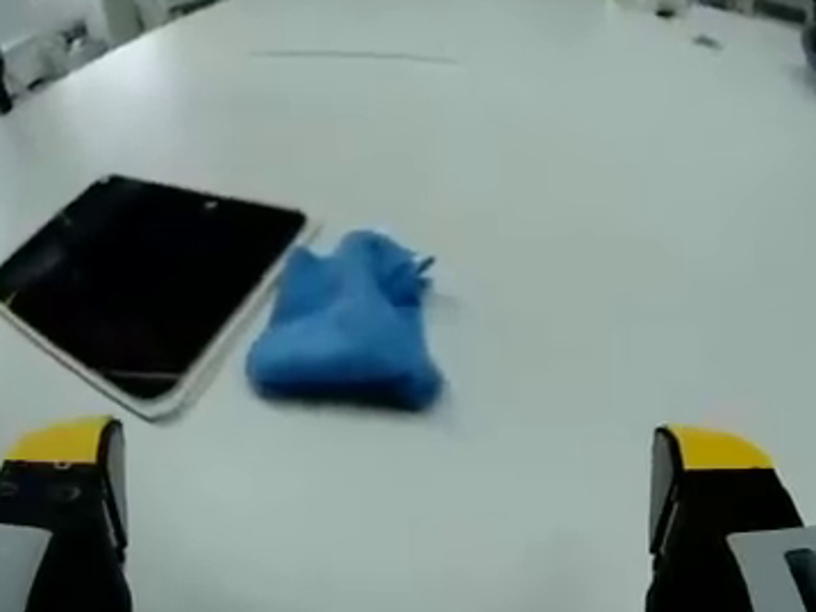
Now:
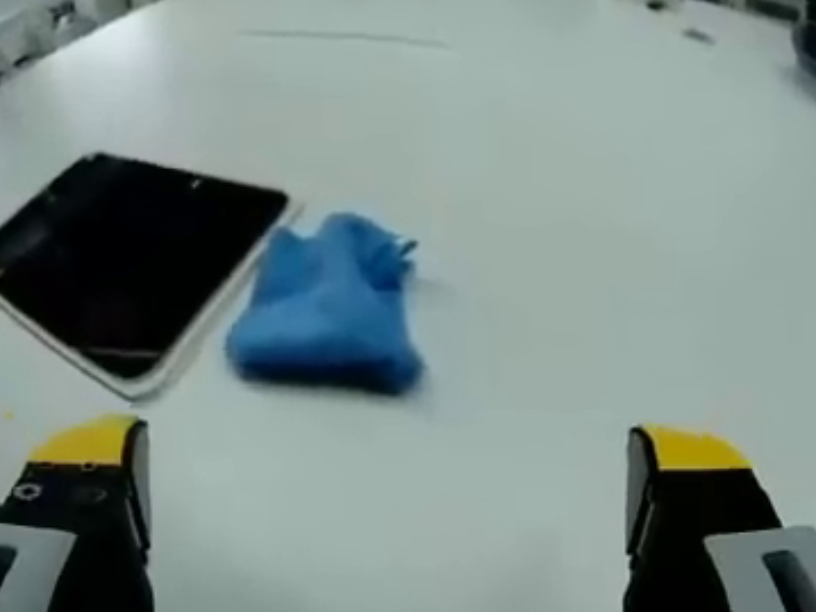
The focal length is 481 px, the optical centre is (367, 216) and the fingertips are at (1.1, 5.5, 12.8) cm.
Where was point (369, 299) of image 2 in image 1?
[388, 315]
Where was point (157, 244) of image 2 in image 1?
[175, 265]
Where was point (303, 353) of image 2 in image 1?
[323, 371]
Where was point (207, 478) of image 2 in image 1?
[225, 496]
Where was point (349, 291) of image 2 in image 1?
[368, 308]
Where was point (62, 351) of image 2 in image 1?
[82, 373]
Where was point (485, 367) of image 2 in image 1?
[504, 380]
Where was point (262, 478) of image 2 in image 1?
[282, 496]
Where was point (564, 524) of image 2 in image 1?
[583, 532]
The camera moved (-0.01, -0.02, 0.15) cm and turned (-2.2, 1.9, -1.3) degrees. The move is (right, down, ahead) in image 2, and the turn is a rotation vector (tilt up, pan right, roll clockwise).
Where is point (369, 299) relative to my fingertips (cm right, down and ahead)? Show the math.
Match in image 1: (388, 315)
Lens distortion: small
Corrected for the turn = (388, 315) rotated by (2.2, -1.9, 1.3) degrees = (370, 296)
Parallax in y = 296 − 299 = -3 px, too small to triangulate
Depth by eye ≈ 20.8 cm
Right of the camera = (x − centre x) × depth / focal length = (369 − 367) × 20.8 / 481 = 0.1 cm
Down from the camera = (y − centre y) × depth / focal length = (299 − 216) × 20.8 / 481 = 3.6 cm
Offset = (right, down, depth) − fingertips = (0.1, 3.6, 20.8) − (1.1, 5.5, 12.8) = (-1.0, -1.9, 8.0) cm
Would the fingertips close on that exact spot? no
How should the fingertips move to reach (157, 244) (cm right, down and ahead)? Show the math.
Match in image 1: (175, 265)
Lens distortion: small
Corrected for the turn = (175, 265) rotated by (2.2, -1.9, 1.3) degrees = (156, 242)
Parallax in y = 242 − 244 = -2 px, too small to triangulate
Depth by eye ≈ 27.7 cm
Right of the camera ≈ -12.9 cm
Down from the camera ≈ 1.8 cm
Offset = (right, down, depth) − fingertips = (-12.9, 1.8, 27.7) − (1.1, 5.5, 12.8) = (-14.0, -3.7, 14.9) cm
Would the fingertips close on that exact spot? no
